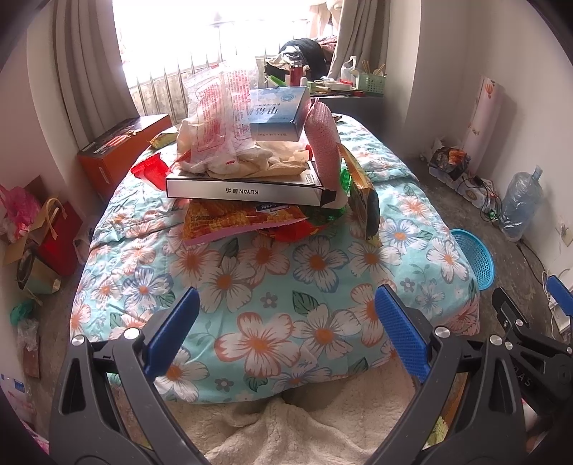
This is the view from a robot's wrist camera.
Prompt: Is it the point at (x=345, y=237) or the point at (x=293, y=281) that's closer to the camera?
Response: the point at (x=293, y=281)

Prompt: Is it the point at (x=393, y=92) or the point at (x=144, y=318) that's closer to the camera?
Response: the point at (x=144, y=318)

Prompt: Depth estimate for the point at (x=213, y=236), please. Answer in cm.
Response: 23.2 cm

Prompt: Please report the distance between the lens and the point at (x=248, y=190). Answer in cm.
Response: 24.3 cm

Prompt: How far from the camera would you say the point at (x=201, y=165) is in cm?
Response: 22.9 cm

Prompt: How much distance lies between the point at (x=144, y=318) and the point at (x=248, y=190), point to point in cm?
Response: 19.4 cm

